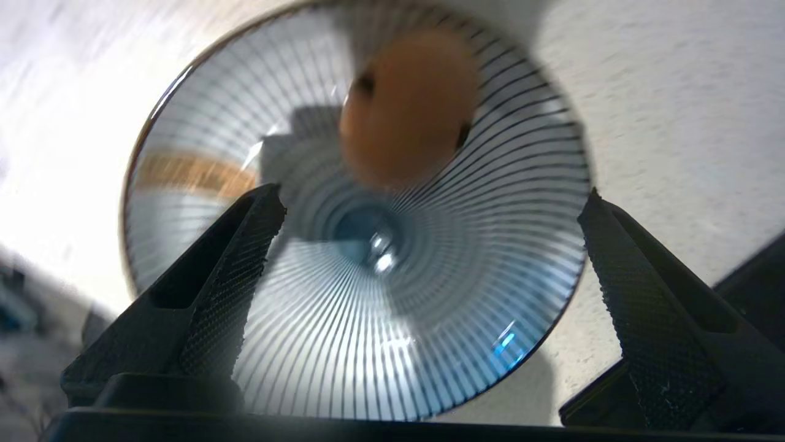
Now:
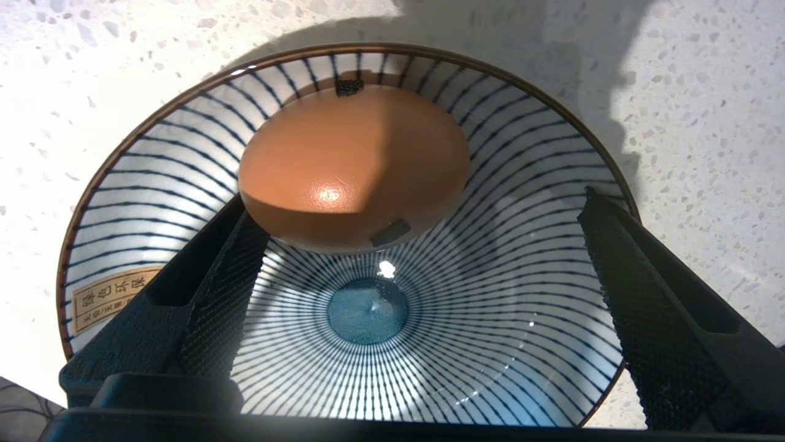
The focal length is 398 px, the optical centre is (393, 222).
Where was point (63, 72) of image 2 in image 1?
[145, 41]
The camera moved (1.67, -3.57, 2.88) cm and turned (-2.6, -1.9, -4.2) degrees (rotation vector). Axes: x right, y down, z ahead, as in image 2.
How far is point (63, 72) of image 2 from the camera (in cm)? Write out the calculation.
Same point in image 1: (145, 41)
Lens distortion: small
With the camera's turn undone = (145, 41) rotated by (2.6, 1.9, 4.2) degrees = (172, 5)
Parallax in x = 172 − 63 = 109 px
Pixels from centre = 172 − 393 = -221 px
Depth = (focal length × move right − pixels from centre × move ahead) ÷ parallax = (398 × 1.67 − (-221) × 2.88) ÷ 109 = (664.66 − (-636.48)) ÷ 109 = 1301.14 ÷ 109 = 11.9 cm
